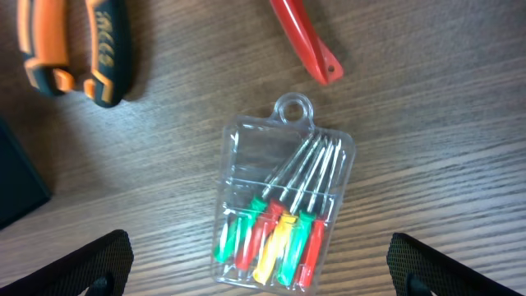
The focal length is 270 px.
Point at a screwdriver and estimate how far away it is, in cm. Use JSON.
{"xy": [267, 220], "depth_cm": 16.3}
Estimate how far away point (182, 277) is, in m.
0.20
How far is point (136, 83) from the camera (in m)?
0.16
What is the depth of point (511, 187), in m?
0.15
